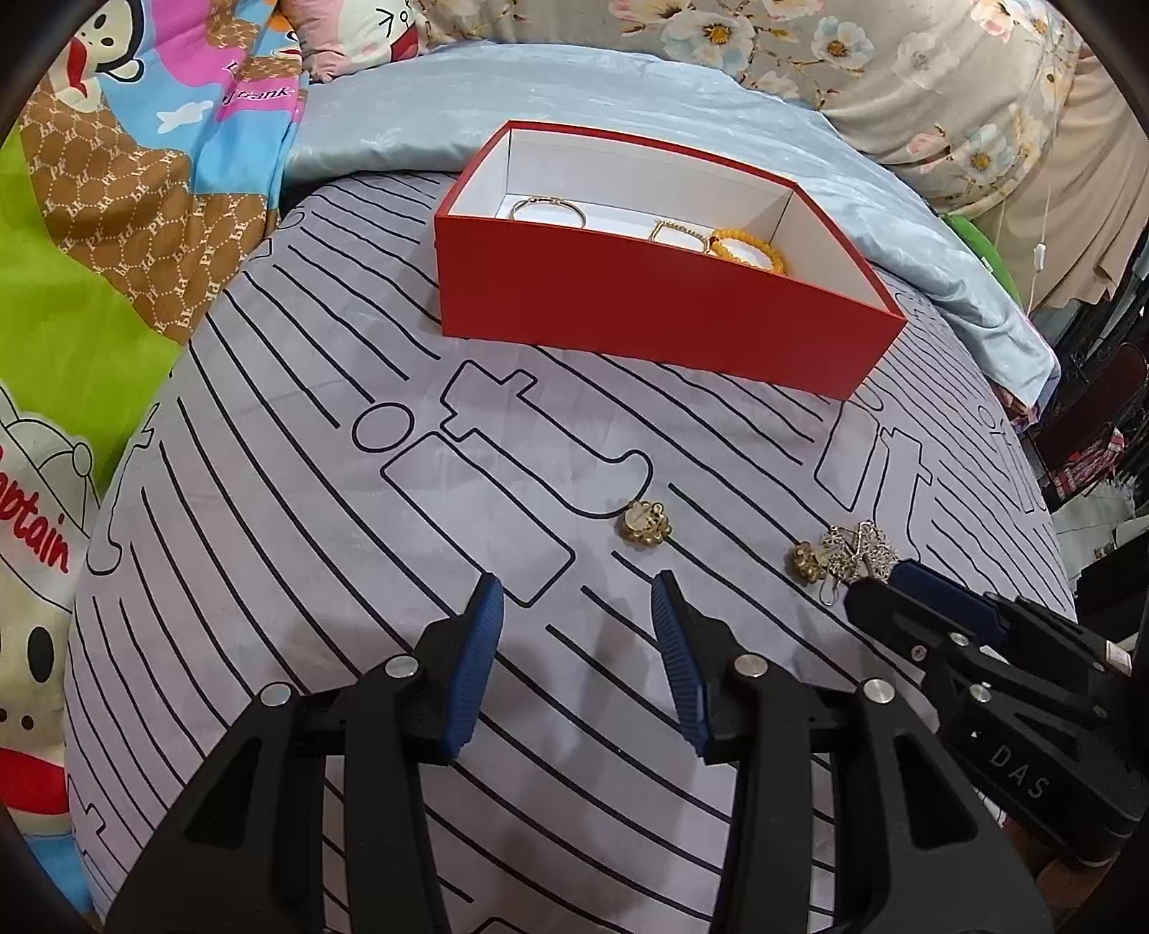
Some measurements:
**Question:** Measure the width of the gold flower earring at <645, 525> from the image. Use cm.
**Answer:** Roughly 2.0 cm.

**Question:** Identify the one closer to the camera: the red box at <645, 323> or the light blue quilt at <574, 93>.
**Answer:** The red box is nearer the lens.

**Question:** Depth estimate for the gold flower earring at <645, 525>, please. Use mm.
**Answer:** Approximately 161 mm.

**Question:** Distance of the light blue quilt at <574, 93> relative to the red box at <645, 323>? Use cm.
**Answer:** Roughly 49.2 cm in a straight line.

